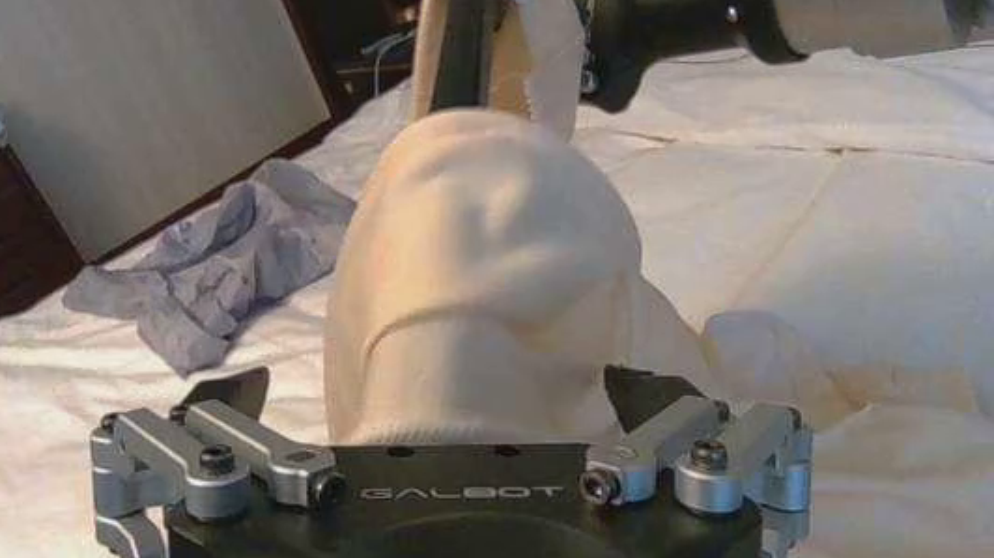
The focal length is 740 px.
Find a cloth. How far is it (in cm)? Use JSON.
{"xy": [236, 258], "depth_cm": 109.6}
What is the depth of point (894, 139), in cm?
86.2
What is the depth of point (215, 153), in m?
3.762
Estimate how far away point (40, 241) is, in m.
2.813
